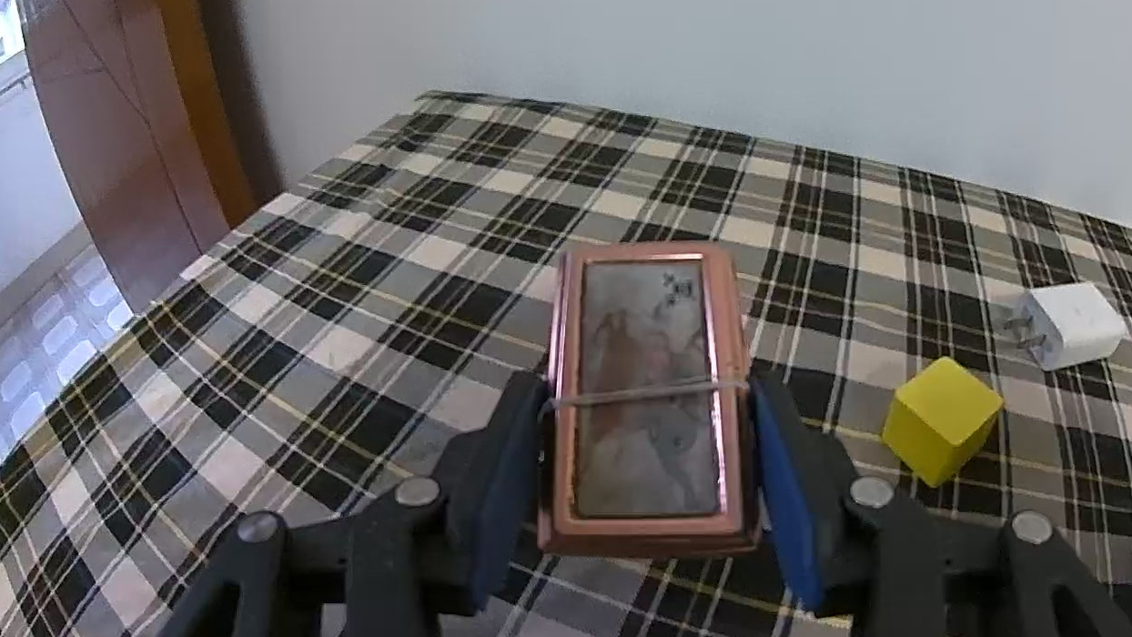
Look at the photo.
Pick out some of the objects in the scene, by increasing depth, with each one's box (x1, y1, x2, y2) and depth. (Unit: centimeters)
1. yellow cube: [882, 358, 1004, 488]; 15.1 cm
2. white power adapter: [1006, 282, 1127, 371]; 18.8 cm

